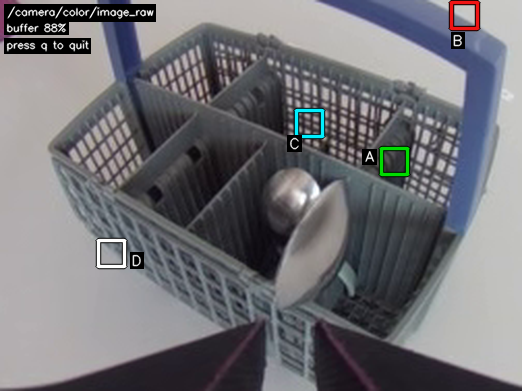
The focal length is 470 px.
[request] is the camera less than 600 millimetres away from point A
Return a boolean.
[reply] True
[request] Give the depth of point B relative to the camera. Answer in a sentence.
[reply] Seen from the camera, point B lies at a depth of 534 millimetres.
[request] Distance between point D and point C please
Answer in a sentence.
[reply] As the crow flies, point D to point C is 181 millimetres.
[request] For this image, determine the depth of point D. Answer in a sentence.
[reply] Point D lies at roughly 353 millimetres from the camera.
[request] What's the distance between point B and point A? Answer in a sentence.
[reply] The segment joining point B and point A has a length of 384 millimetres.
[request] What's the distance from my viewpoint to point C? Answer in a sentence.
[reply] Point C sits 332 millimetres from the camera.
